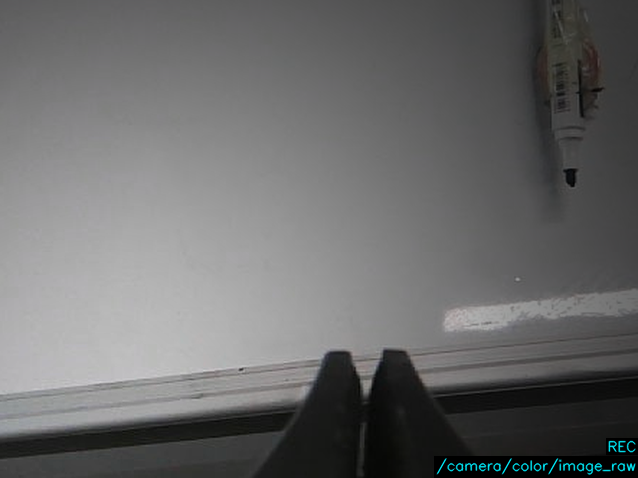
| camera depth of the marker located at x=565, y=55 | 318 mm. |
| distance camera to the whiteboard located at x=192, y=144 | 357 mm. |
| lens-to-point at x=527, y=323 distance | 327 mm. |
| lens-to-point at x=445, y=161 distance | 342 mm. |
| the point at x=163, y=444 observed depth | 338 mm. |
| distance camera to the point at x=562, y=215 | 332 mm. |
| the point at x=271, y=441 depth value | 333 mm. |
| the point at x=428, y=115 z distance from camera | 347 mm. |
